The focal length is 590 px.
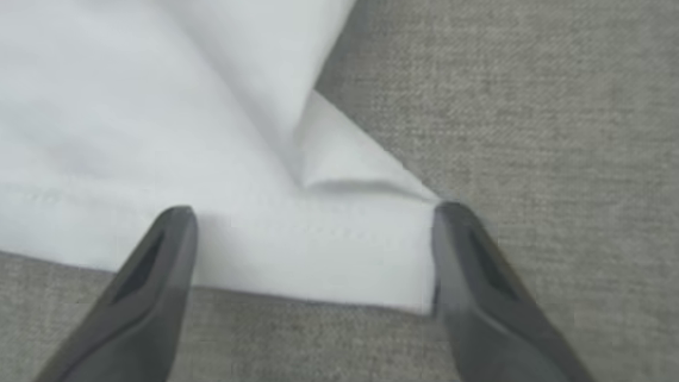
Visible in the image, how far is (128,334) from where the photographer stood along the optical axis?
7.8cm

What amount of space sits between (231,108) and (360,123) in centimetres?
2.4

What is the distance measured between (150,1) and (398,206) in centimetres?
6.3

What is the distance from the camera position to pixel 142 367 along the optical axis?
0.080 metres

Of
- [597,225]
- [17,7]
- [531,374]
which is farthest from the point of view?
[17,7]

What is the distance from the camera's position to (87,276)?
0.119m

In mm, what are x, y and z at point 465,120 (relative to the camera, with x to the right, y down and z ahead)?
(23, -13, 107)

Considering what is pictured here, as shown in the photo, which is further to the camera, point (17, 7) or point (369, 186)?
point (17, 7)

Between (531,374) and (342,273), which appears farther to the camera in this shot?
(342,273)

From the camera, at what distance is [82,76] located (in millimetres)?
114

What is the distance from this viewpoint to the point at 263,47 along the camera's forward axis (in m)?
0.088

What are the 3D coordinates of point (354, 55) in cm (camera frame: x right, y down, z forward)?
(0.3, -2.7, 11.6)

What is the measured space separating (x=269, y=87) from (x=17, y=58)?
2.55 inches

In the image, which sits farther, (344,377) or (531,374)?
(344,377)

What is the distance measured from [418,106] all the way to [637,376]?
0.179 ft

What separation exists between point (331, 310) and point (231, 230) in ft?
0.074

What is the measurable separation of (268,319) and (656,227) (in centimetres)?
6.6

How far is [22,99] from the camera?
11.3 centimetres

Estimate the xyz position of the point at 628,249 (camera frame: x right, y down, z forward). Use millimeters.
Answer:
(45, 9, 96)

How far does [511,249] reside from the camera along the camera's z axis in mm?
100

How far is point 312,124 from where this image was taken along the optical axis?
0.096 m

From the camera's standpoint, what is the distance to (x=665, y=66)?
101 millimetres

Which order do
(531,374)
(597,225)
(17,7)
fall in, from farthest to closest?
1. (17,7)
2. (597,225)
3. (531,374)
